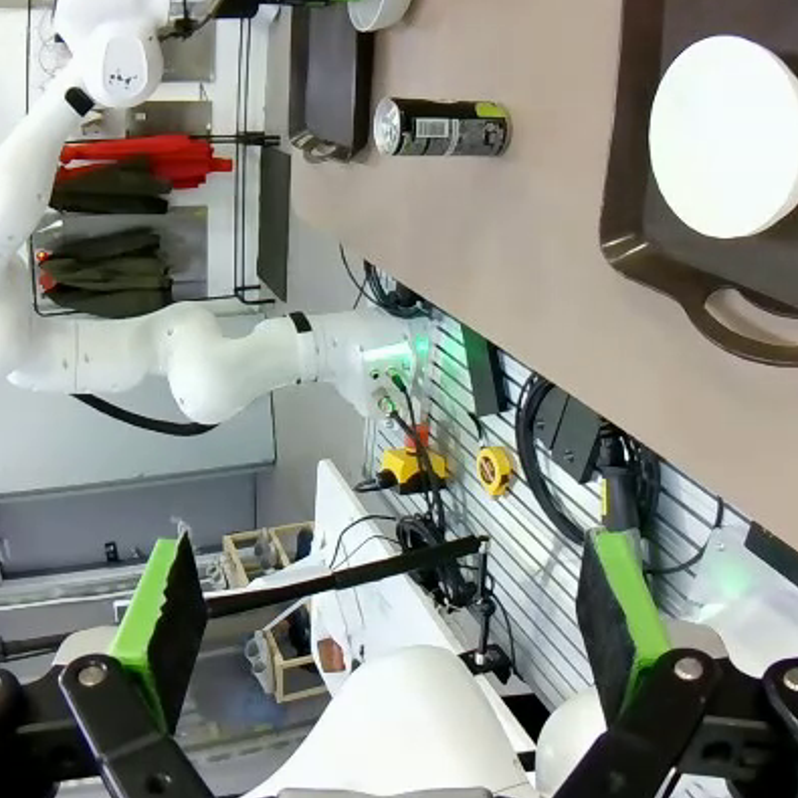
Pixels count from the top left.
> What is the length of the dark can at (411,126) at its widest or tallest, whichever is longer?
124 mm.
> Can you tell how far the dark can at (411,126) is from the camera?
603 mm.
